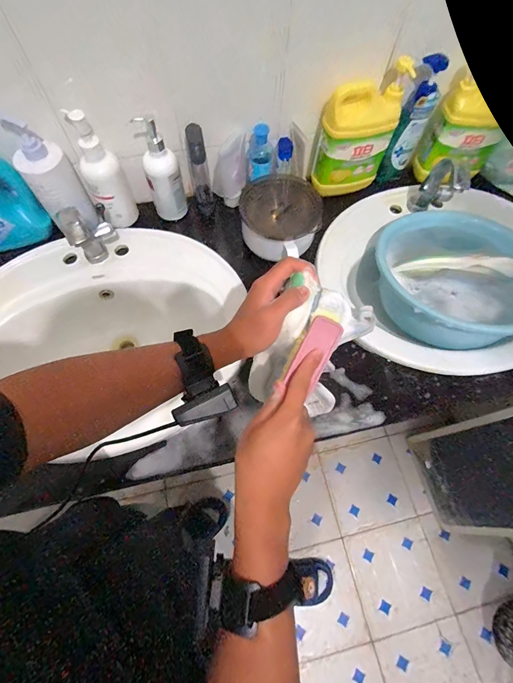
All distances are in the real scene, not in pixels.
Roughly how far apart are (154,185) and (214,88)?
205 mm

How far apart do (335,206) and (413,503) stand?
1.078 metres

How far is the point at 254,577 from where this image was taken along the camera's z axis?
26.7 centimetres

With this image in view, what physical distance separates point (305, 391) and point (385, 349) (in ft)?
1.067

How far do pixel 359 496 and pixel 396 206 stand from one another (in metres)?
1.007

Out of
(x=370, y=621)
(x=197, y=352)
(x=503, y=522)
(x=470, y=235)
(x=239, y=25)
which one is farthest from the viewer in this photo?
(x=370, y=621)

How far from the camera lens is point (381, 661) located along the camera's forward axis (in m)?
1.038

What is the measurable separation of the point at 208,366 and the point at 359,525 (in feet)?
3.659

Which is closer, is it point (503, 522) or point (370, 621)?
point (503, 522)

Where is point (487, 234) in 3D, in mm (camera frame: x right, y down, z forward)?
(470, -217, 664)

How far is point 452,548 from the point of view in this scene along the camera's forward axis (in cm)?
110.9

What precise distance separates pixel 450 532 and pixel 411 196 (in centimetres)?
109.5

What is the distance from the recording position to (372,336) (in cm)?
61.2

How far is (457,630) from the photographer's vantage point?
1055 mm

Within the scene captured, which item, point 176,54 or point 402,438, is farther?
point 402,438

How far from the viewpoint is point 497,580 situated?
103.5 cm

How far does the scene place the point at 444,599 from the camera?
3.531ft

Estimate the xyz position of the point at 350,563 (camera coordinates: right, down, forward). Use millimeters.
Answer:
(322, 767, 1125)

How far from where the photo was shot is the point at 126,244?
2.236 ft

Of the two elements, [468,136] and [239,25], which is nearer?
[239,25]

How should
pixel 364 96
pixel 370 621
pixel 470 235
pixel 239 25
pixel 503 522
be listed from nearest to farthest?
pixel 239 25
pixel 364 96
pixel 470 235
pixel 503 522
pixel 370 621

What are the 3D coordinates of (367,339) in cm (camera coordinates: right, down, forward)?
(20.9, -0.5, 61.4)

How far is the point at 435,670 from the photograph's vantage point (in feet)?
3.374
